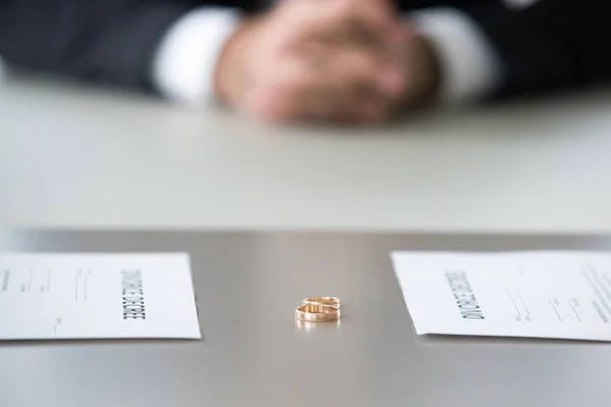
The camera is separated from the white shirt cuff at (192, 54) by 1300 mm.
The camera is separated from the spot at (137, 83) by 1327 mm.
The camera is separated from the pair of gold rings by 787 mm.
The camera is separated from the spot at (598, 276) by 833 mm.
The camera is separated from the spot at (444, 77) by 1310 mm.
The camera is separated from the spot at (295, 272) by 832 mm.
